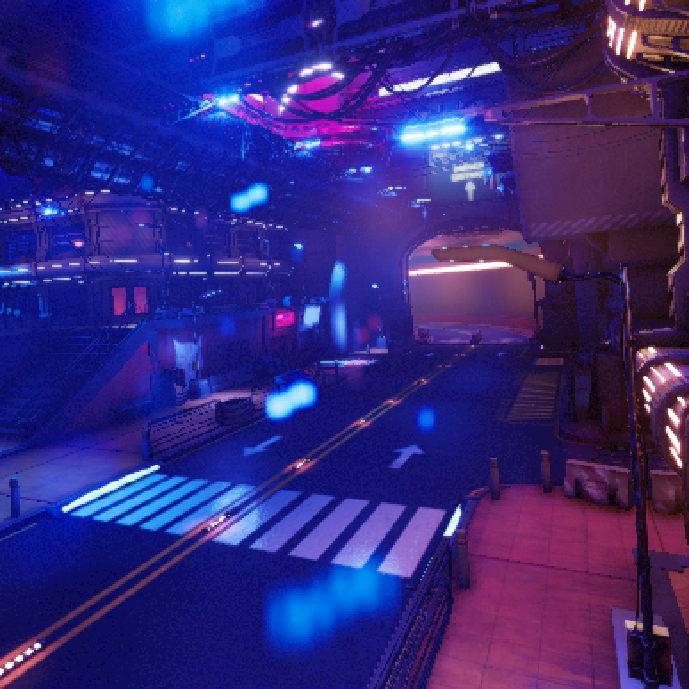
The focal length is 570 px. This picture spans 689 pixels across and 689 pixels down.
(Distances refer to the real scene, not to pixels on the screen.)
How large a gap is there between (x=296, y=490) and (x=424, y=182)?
4095cm

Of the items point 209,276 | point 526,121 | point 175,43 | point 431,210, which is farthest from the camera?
point 431,210

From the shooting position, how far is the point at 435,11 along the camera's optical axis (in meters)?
18.0

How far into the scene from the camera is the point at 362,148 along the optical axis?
46944mm

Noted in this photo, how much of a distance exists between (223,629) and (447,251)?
8.04 metres

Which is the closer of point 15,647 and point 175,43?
point 15,647

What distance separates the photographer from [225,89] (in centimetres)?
2158

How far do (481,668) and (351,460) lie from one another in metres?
11.4

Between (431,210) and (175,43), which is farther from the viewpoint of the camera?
(431,210)

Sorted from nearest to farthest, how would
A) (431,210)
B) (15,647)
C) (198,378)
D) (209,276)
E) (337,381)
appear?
(15,647) < (198,378) < (337,381) < (209,276) < (431,210)

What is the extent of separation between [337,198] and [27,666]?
3419 centimetres

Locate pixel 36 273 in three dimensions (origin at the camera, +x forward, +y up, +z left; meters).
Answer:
(37.82, 5.11, 22.11)

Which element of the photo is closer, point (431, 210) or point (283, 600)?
point (283, 600)

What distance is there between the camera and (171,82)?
2162 centimetres

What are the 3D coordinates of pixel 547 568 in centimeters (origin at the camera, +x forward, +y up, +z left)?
(1249, -433, -387)

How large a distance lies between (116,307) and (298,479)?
24900 millimetres

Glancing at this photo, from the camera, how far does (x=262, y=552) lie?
13554mm

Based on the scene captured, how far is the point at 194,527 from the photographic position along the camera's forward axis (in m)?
14.9

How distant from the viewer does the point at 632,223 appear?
22.5 meters

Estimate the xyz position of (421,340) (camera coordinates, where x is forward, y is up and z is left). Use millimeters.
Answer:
(58577, 694, -7176)

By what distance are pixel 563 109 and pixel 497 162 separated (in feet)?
45.3

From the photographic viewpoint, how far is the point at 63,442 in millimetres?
23102

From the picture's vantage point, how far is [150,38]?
2189 cm
